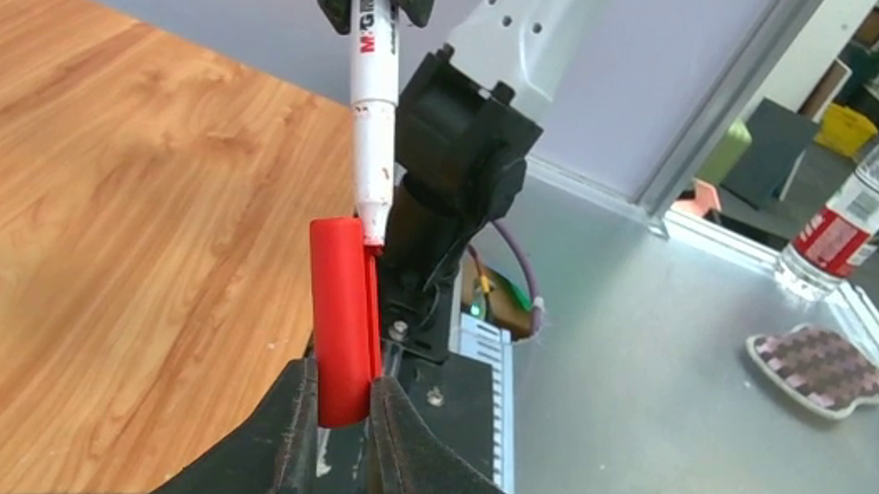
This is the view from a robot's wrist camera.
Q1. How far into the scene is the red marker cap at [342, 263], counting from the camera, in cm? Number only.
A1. 14.2

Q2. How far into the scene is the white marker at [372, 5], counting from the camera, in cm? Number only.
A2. 14.4

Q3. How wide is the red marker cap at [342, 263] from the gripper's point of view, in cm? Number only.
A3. 1.3

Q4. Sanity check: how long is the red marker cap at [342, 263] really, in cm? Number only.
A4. 4.1

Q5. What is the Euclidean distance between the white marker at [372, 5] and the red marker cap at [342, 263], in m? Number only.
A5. 0.052

